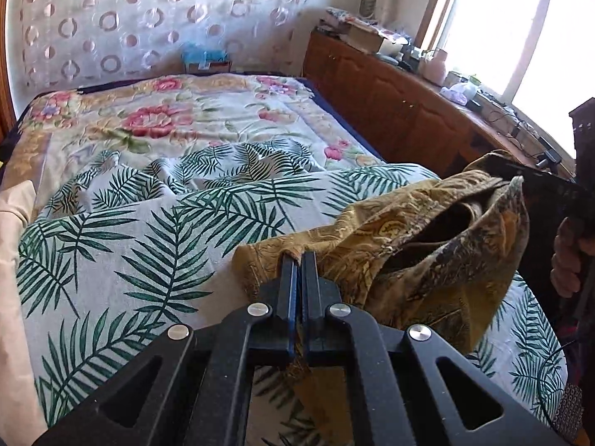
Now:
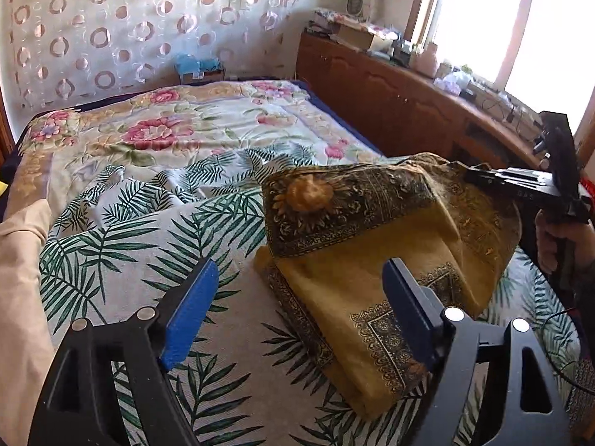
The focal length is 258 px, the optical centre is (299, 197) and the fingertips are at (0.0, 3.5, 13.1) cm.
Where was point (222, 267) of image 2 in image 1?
[197, 265]
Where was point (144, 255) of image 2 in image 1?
[119, 245]
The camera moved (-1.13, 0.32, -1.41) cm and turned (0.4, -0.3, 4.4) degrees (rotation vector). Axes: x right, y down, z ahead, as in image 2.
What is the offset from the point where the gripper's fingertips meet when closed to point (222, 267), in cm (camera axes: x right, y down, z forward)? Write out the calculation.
In image 1: (197, 265)
Lens distortion: too large to triangulate
Depth ≈ 19.5 cm
Right of the camera ≈ -6.2 cm
Down from the camera ≈ 5.6 cm
Offset = (right, down, depth) − fingertips = (-6.2, 5.6, 19.5) − (0.0, 3.5, 13.1) = (-6.2, 2.1, 6.4) cm
Would closing now pinch that exact spot? no
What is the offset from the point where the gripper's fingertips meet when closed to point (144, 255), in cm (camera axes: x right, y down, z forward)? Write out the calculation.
In image 1: (119, 245)
Lens distortion: too large to triangulate
Depth ≈ 18.3 cm
Right of the camera ≈ -13.0 cm
Down from the camera ≈ 4.8 cm
Offset = (right, down, depth) − fingertips = (-13.0, 4.8, 18.3) − (0.0, 3.5, 13.1) = (-13.0, 1.3, 5.2) cm
Would closing now pinch that exact spot? no
